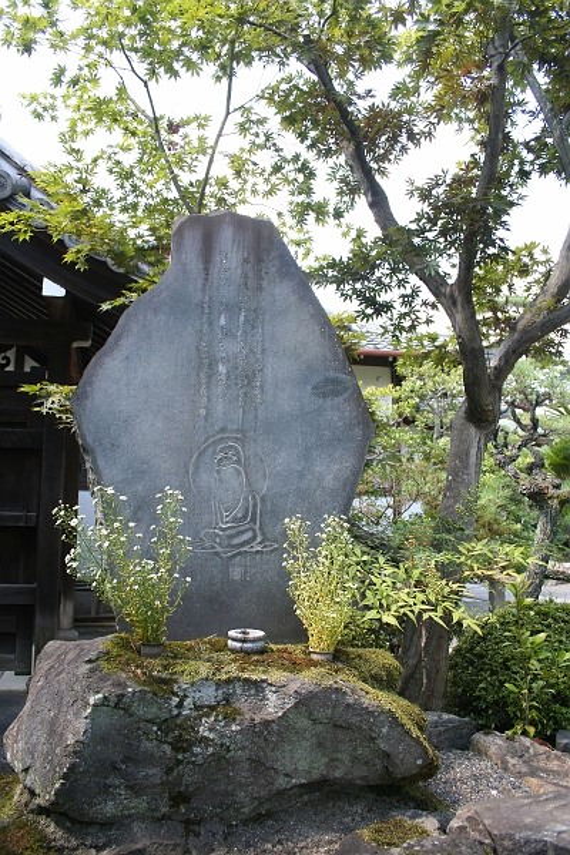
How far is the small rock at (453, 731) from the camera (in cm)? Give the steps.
Endpoints: (426, 730), (476, 730)
Actual span ~ 34.1 cm
Apparent span = 476 - 426 = 50 px
Focal length ~ 730 px
Depth = focal length * actual span / apparent span = 730 * 34.1 / 50 = 497.9 cm
